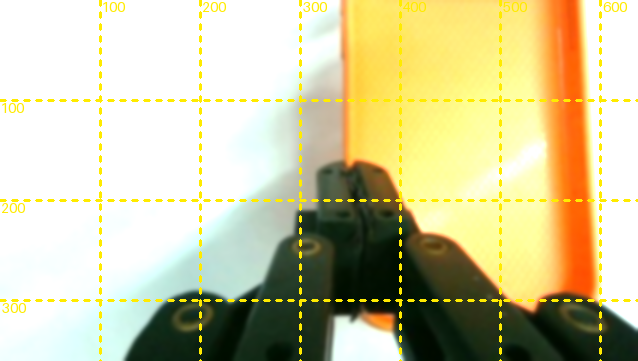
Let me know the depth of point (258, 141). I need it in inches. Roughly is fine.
6
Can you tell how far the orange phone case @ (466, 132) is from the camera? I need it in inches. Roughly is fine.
4
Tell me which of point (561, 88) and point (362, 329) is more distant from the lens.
point (362, 329)
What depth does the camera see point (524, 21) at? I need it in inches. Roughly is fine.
4
